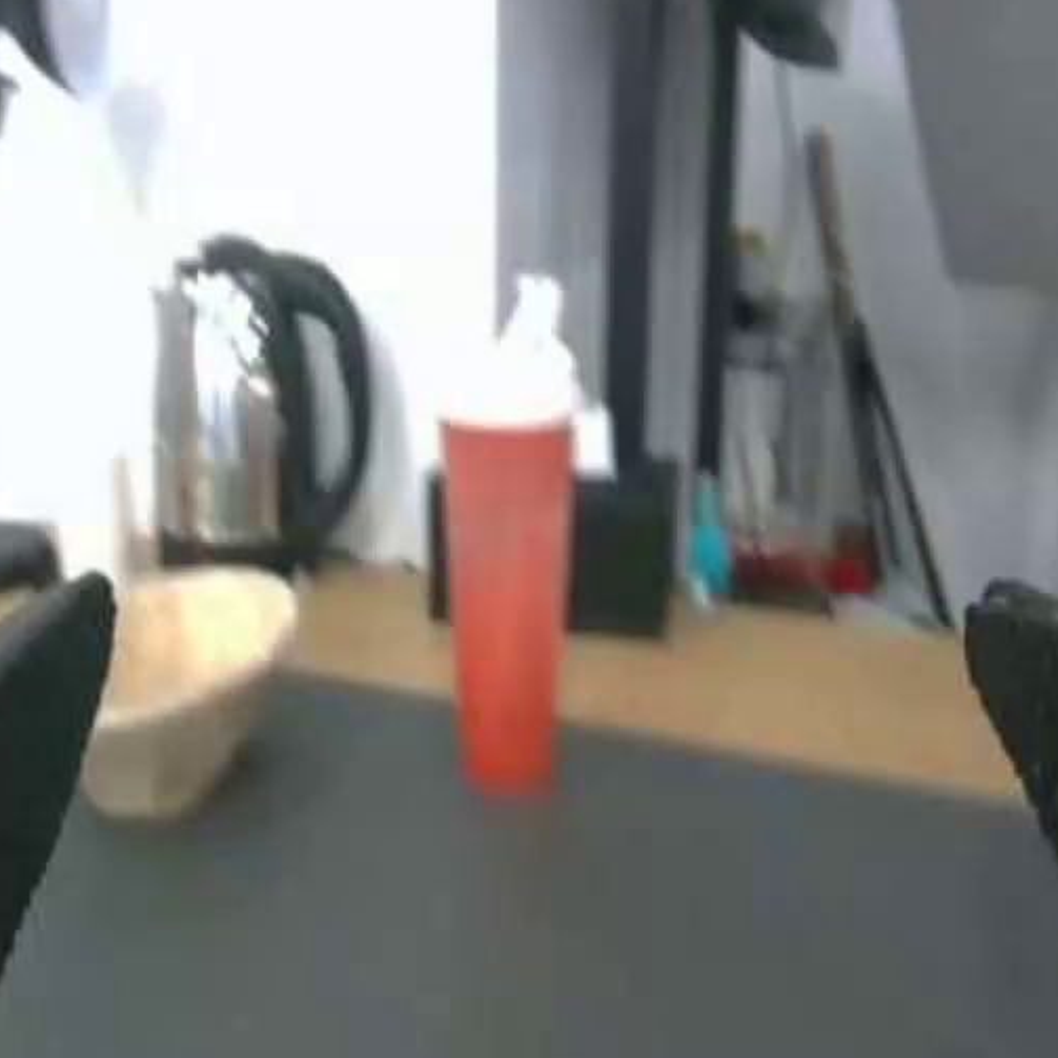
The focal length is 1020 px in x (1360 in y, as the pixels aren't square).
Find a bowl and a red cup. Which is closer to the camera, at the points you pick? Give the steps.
Bowl: pixel (200, 634), depth ≈ 70.3 cm
Red cup: pixel (510, 476), depth ≈ 55.4 cm
Depths: 55.4 < 70.3
Closer: red cup
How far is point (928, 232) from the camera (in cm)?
273.3
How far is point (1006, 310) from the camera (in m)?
2.699
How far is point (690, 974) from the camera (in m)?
0.465
